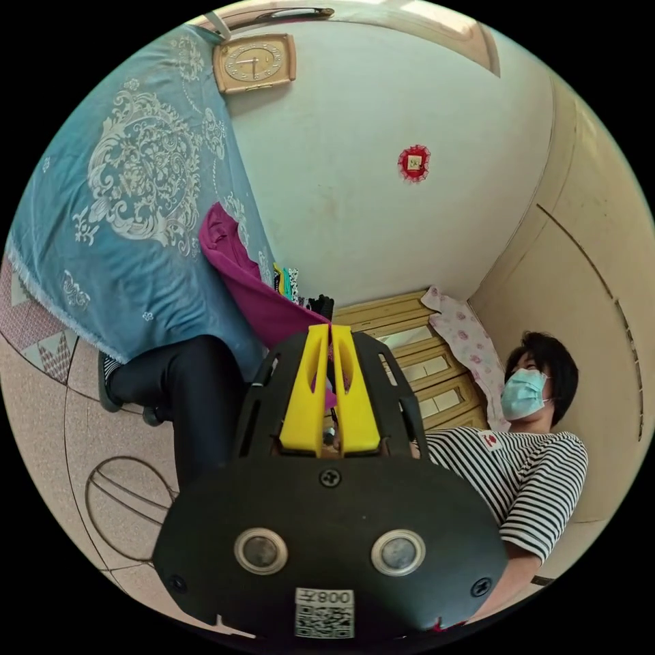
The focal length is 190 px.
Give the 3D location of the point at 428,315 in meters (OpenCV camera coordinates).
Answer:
(1.098, -0.186, 1.939)

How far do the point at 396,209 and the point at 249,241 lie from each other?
42.75 inches

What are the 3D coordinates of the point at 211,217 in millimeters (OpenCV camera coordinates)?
(-326, -318, 412)

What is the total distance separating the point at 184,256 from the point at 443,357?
2106mm

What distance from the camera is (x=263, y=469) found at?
0.048m

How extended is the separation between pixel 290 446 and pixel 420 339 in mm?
2042

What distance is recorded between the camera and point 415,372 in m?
1.736

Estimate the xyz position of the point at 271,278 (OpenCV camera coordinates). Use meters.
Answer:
(-0.374, -0.350, 1.189)

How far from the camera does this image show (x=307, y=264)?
59.93 inches

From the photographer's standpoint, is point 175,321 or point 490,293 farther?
point 490,293

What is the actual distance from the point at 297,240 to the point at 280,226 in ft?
0.567

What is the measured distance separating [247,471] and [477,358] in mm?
2189

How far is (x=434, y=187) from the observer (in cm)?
104.6

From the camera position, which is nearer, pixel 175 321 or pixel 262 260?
pixel 175 321

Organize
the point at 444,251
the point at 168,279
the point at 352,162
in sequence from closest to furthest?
the point at 168,279 → the point at 352,162 → the point at 444,251

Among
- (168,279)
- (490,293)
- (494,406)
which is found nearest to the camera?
(168,279)

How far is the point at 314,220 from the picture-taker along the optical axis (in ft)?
3.867

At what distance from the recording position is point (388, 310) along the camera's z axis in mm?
2019

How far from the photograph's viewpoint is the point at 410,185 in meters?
1.039

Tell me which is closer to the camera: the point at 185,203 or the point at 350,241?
the point at 185,203

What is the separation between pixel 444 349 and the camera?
5.842 feet

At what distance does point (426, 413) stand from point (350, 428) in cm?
188.8

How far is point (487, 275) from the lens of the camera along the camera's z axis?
7.139 ft
